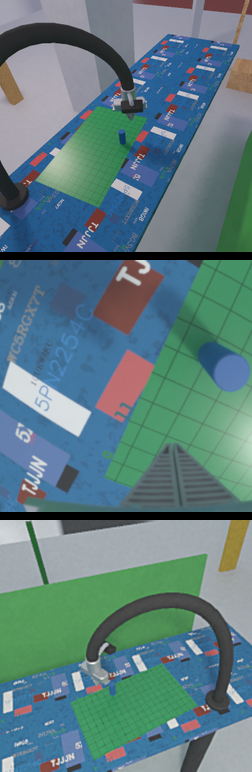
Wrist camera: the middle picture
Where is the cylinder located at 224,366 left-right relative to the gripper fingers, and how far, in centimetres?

right: 3.2

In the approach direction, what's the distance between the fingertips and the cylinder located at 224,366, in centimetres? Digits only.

1.2

